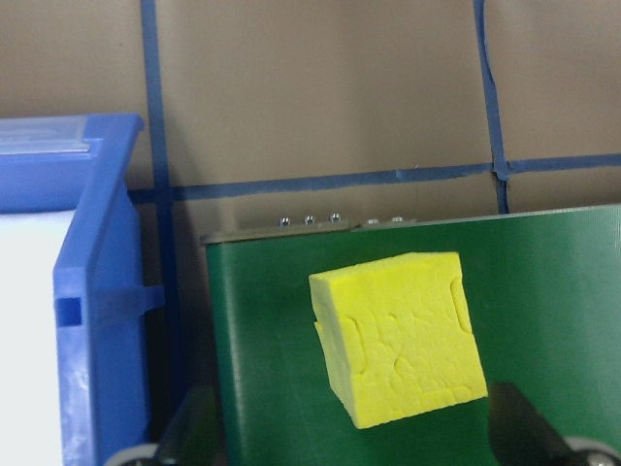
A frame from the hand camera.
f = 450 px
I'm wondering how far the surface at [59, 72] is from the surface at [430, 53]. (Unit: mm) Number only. 262
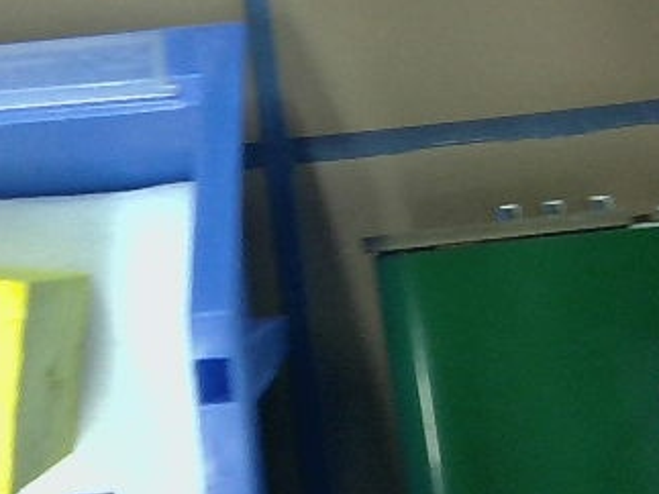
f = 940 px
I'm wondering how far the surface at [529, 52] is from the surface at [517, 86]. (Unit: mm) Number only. 14
